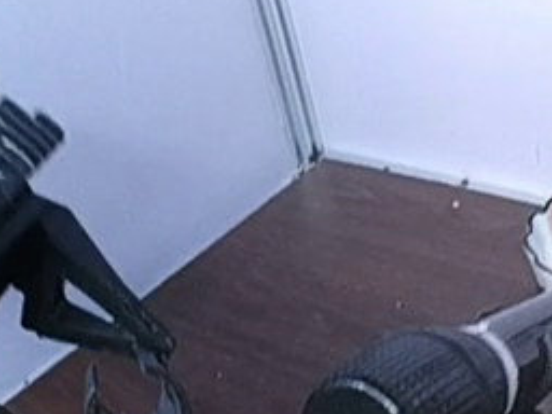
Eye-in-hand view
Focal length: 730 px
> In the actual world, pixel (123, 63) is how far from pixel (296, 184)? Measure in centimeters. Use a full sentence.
A string stretched from pixel (123, 63) to pixel (296, 184) would measure 24 cm.
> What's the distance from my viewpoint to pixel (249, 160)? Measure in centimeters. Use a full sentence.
Along the camera's viewing axis, pixel (249, 160) is 88 cm out.
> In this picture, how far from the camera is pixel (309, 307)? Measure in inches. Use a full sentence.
The z-distance from the camera to pixel (309, 307) is 25 in.
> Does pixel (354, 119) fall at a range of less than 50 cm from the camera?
Nope.
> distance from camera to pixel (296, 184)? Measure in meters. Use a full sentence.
The z-distance from the camera to pixel (296, 184) is 0.84 m.
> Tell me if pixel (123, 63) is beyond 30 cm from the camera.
Yep.
